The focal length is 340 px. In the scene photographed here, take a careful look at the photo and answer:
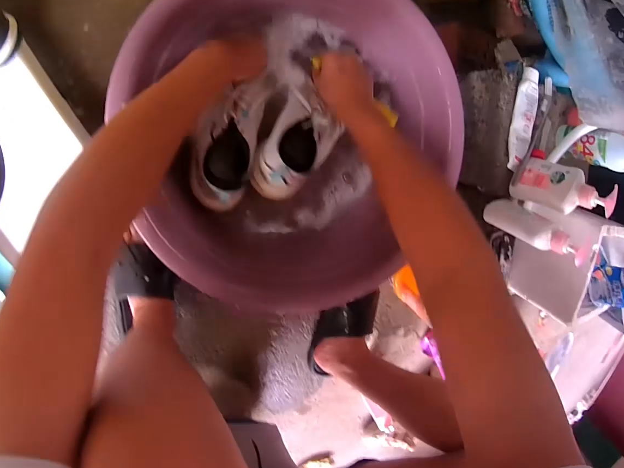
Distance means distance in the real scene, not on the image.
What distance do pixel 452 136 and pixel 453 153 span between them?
2.5cm

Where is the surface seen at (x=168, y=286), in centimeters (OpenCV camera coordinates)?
(-22.5, 8.5, 49.1)

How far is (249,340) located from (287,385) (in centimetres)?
18.1

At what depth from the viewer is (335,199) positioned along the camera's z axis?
0.56 meters

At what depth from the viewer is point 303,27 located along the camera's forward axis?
0.45 meters

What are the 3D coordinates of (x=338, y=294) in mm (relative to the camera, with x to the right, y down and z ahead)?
(36, 80, 443)

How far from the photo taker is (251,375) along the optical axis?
69.1 centimetres

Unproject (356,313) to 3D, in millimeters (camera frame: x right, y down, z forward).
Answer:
(86, 148, 614)

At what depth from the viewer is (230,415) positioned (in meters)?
0.72

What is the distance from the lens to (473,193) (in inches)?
21.14

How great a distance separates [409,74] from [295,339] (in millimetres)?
543

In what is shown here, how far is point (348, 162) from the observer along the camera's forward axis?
1.793 feet

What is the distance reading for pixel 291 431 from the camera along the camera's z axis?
0.82m

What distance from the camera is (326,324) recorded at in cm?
66.9

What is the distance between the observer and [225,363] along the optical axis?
65.2 centimetres

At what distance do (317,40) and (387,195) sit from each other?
287 millimetres

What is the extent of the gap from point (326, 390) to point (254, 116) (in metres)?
0.66
